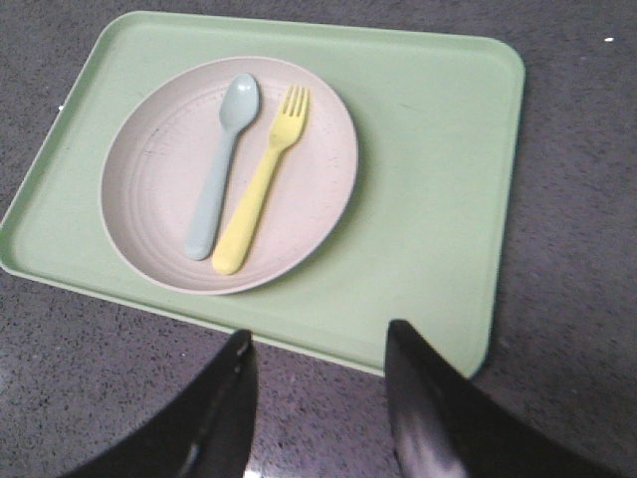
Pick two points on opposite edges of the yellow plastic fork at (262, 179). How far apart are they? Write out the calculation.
Real size ≈ 16.6 cm
Endpoints: (220, 273), (305, 87)
Apparent size = √((305 − 220)² + (273 − 87)²) = 205 px
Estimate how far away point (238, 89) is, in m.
0.42
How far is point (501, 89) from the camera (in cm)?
37.8
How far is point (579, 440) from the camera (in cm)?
28.0
